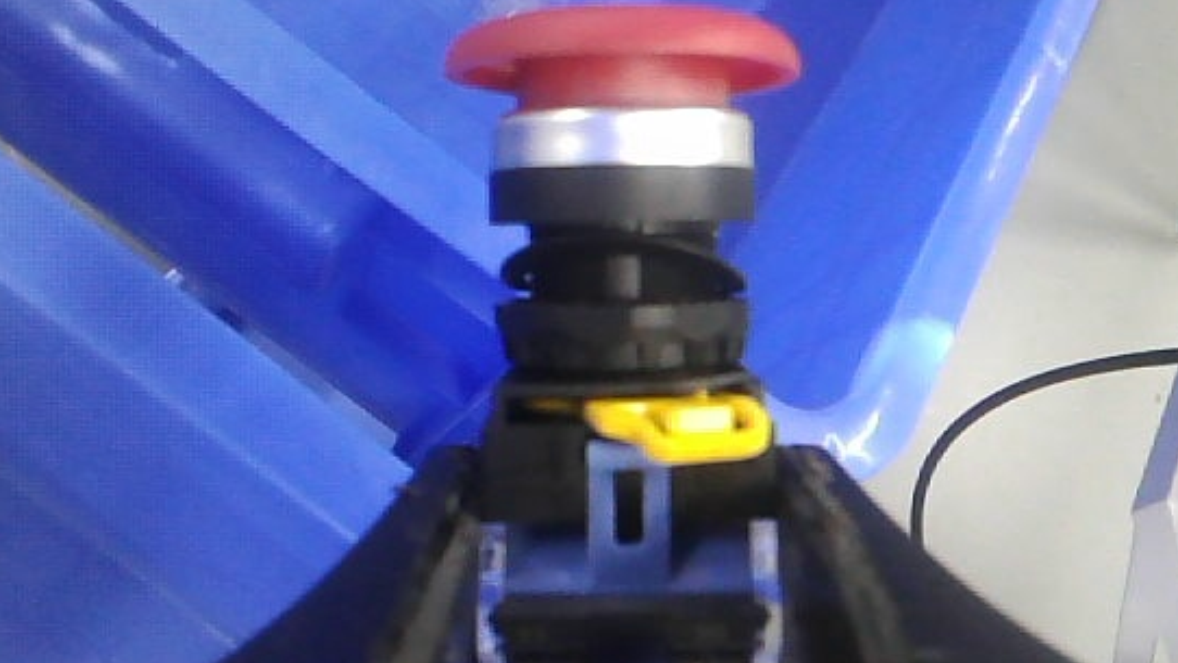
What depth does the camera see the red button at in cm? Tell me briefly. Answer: From the lens, the red button is about 10.7 centimetres away.
